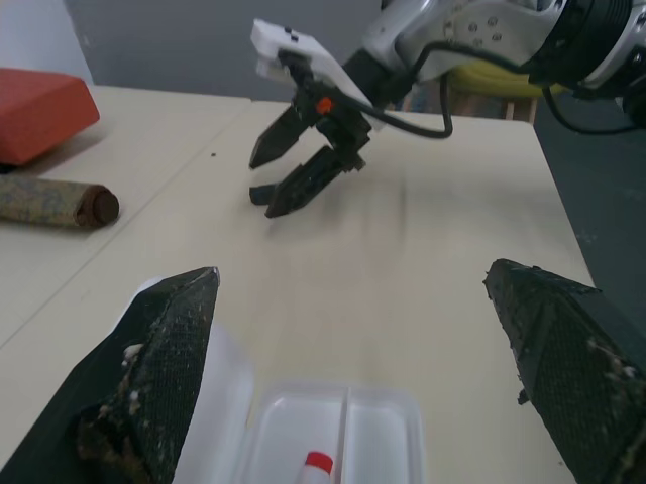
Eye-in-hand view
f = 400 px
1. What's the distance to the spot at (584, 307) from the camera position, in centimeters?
around 7.1 centimeters
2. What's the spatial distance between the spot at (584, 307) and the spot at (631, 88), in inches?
around 11.8 inches
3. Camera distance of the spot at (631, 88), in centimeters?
around 28.2 centimeters
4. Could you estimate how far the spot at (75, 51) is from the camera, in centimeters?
around 72.0 centimeters
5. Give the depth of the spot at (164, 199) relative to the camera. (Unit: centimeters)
around 38.4 centimeters
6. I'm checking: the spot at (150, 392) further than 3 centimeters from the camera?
yes
